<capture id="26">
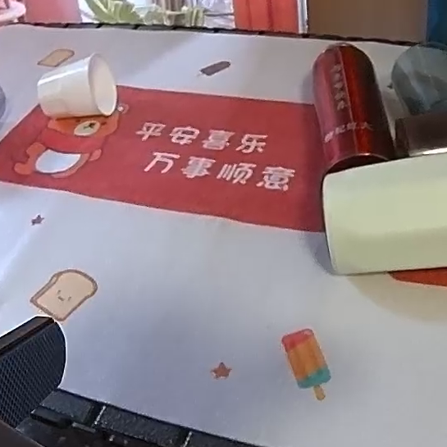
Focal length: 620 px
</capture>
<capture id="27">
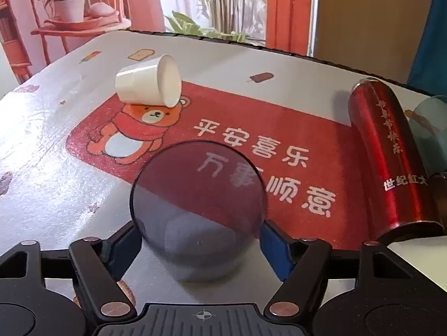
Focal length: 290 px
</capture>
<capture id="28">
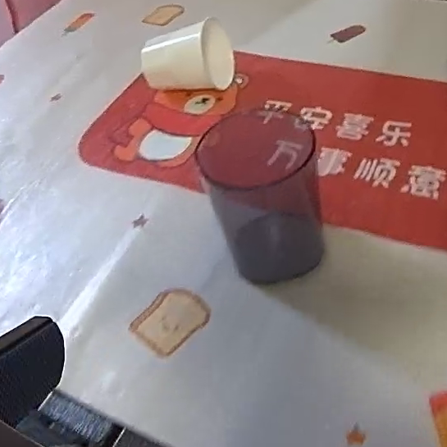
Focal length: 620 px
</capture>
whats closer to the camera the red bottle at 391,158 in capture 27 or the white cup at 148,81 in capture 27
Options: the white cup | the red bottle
the red bottle
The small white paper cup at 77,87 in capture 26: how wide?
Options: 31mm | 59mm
59mm
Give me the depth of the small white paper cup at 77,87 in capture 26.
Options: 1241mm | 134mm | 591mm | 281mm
591mm
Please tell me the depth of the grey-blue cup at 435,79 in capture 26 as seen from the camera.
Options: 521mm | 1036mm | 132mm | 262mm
521mm
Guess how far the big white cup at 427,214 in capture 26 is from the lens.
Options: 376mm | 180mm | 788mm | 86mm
376mm
